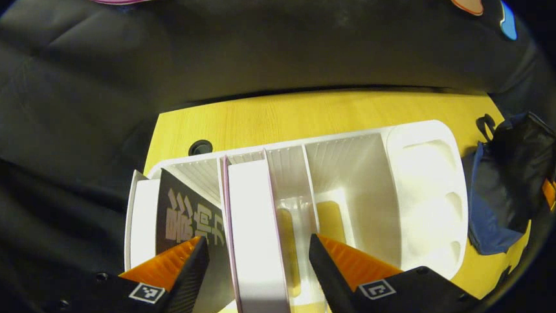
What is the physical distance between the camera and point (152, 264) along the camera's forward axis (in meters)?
0.087

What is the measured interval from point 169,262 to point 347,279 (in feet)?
0.324

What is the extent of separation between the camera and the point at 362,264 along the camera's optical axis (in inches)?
3.86

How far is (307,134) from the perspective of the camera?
1.234ft

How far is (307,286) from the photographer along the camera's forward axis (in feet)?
0.896

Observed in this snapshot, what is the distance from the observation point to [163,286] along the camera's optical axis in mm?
69

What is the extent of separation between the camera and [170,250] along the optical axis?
108 millimetres

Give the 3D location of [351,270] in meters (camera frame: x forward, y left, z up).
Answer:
(0.092, -0.042, -0.070)

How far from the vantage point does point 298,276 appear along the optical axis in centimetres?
28.3

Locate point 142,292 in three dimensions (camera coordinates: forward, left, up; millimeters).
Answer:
(55, 56, -68)

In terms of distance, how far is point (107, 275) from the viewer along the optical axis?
0.057 m

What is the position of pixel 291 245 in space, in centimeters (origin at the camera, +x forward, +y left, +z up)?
(31.0, -2.5, -16.4)

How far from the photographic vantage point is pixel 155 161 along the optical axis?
1.205ft
